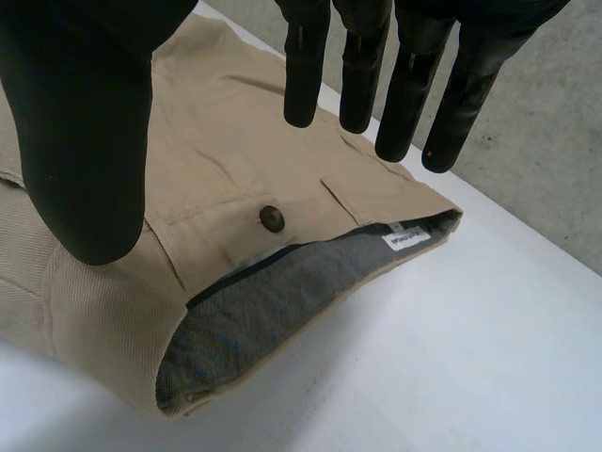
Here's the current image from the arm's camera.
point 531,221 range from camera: 59.8 cm.
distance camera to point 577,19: 51.0 cm.
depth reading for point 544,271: 49.0 cm.
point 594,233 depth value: 55.6 cm.
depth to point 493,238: 49.9 cm.
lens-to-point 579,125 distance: 53.5 cm.
